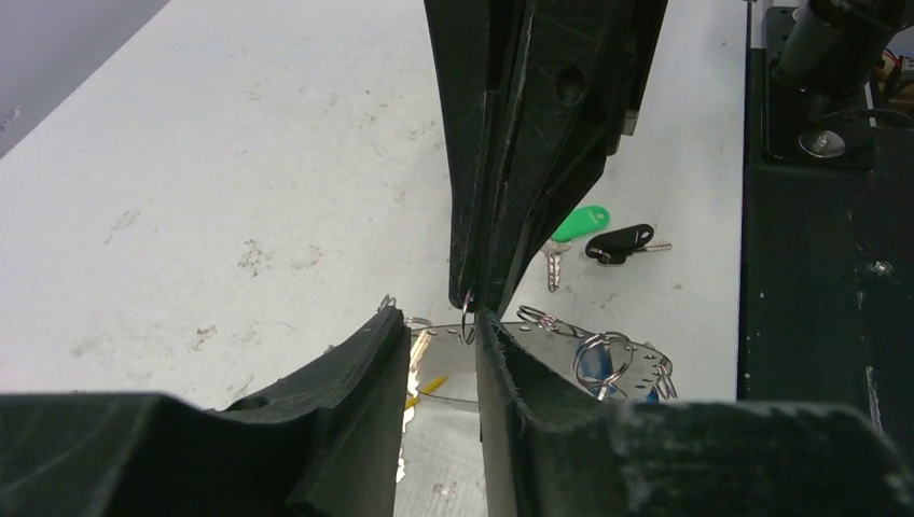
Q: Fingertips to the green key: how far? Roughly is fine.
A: The gap is 225 millimeters.
